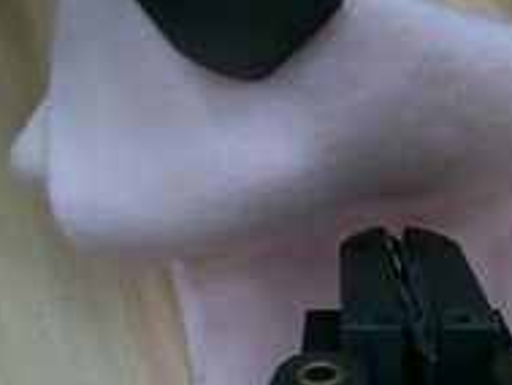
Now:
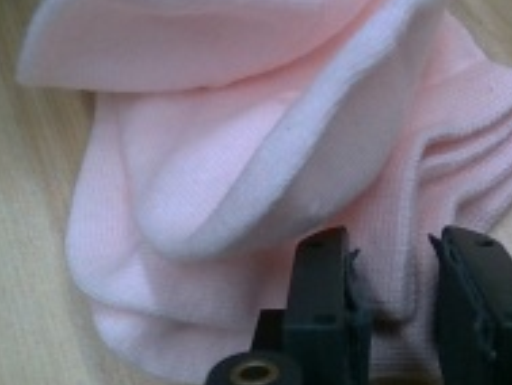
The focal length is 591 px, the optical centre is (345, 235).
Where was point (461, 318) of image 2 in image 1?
on the gripper
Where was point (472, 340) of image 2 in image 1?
on the gripper
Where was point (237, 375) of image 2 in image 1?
on the gripper
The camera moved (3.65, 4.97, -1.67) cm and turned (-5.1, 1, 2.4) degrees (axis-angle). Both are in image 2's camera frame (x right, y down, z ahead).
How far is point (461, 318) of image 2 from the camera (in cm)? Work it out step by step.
Match in image 1: it moves with the camera, so can't triangulate
Depth by eye: about 7.8 cm
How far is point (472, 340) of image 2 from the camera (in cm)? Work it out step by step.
Match in image 1: it moves with the camera, so can't triangulate
Depth by eye: about 7.3 cm
